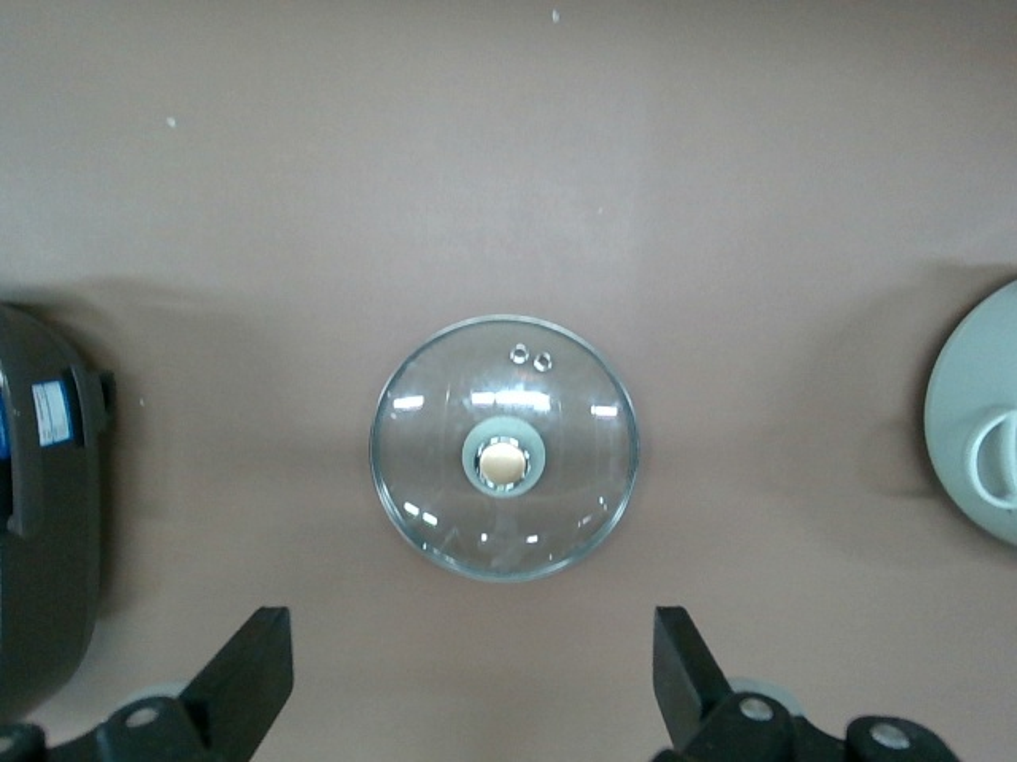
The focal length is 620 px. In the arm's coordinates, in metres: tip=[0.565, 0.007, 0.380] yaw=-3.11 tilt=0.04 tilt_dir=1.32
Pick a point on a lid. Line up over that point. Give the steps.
Lid: pixel (506, 437)
Going straight down, the gripper lands at: (507, 400)
Error right in the image: about -0.002 m
Error up in the image: about -0.024 m
Image right, in the arm's axes = (cos(yaw), sin(yaw)) = (cos(-3.11), sin(-3.11)) = (-1.000, -0.032)
Image up, in the arm's axes = (-sin(yaw), cos(yaw)) = (0.032, -1.000)
Move = error right * image right + error up * image up = -0.002 * (-1.000, -0.032) + (-0.024) * (0.032, -1.000) = (0.001, 0.024) m
New position = tip + move = (0.565, 0.007) + (0.001, 0.024) = (0.566, 0.031) m
Length of the move = sqrt(0.001^2 + 0.024^2) = 0.024 m
Lined up before moving (within 0.02 m)? 0.024 >= 0.02, so no
